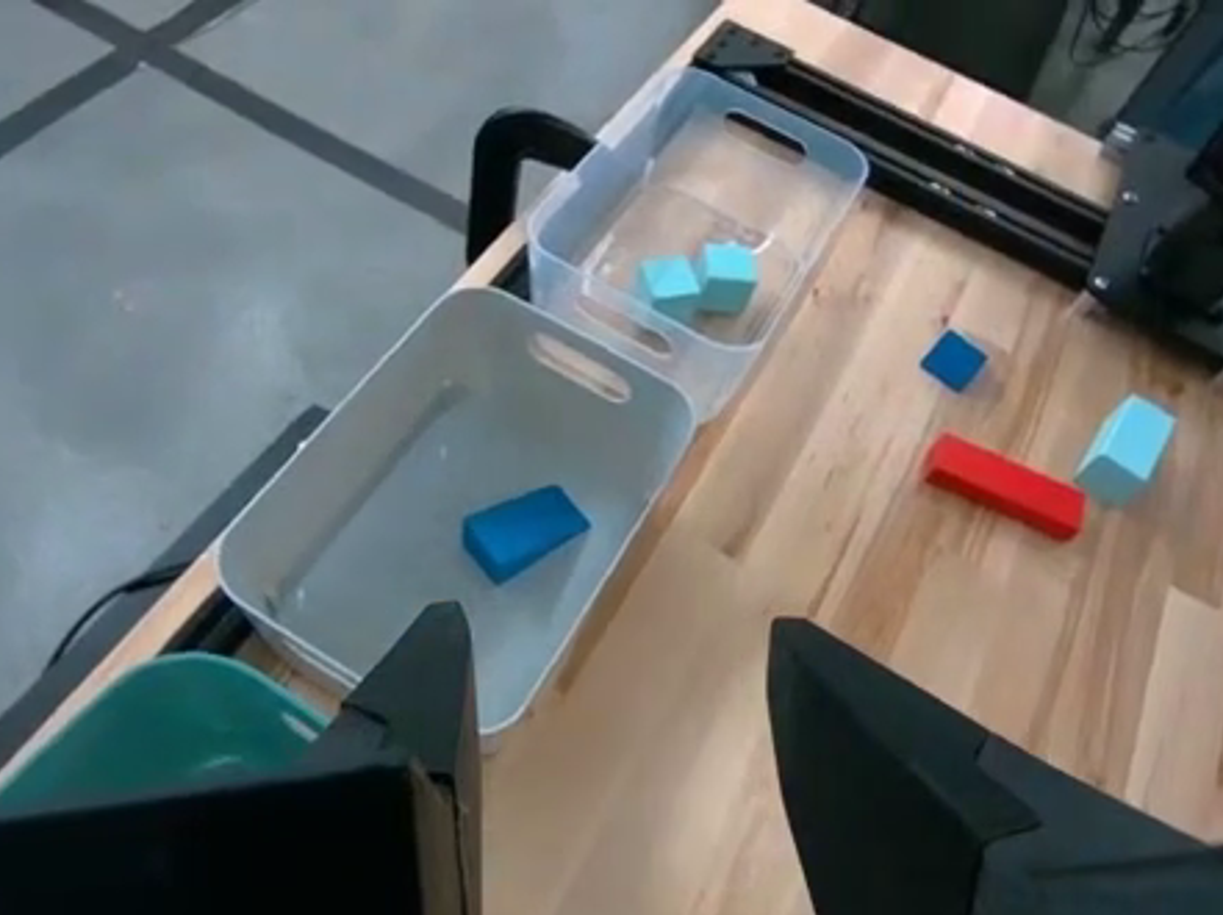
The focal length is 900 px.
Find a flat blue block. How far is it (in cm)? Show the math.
Location: (522, 533)
Edges: (469, 557), (573, 504)
Size in the image = sqrt((573 - 469)**2 + (557 - 504)**2) = 117 px
Actual size ~ 6.1 cm
Depth = focal length * actual size / size in the image = 900 * 6.1 / 117 = 46.9 cm
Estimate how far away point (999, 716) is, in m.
0.455
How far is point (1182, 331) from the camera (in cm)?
59.2
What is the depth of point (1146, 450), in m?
0.522
